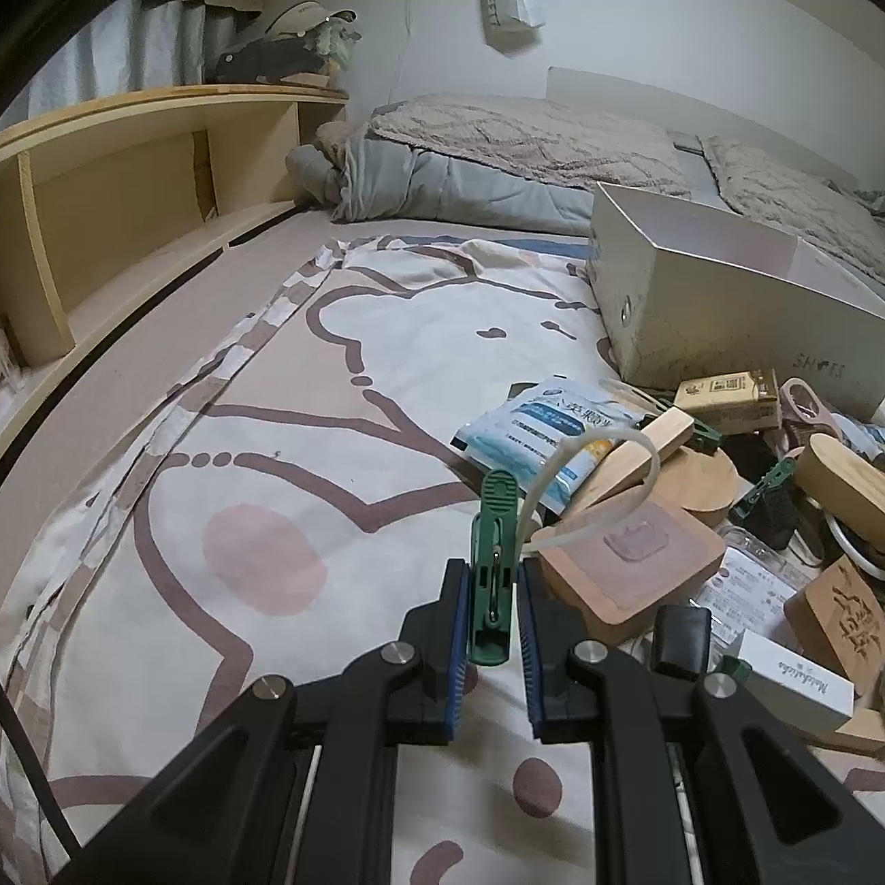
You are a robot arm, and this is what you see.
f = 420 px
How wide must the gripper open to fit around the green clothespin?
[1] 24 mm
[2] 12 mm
[2]
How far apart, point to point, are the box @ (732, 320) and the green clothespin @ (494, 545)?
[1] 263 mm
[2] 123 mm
[1]
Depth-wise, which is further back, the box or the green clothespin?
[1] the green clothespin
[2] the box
[2]
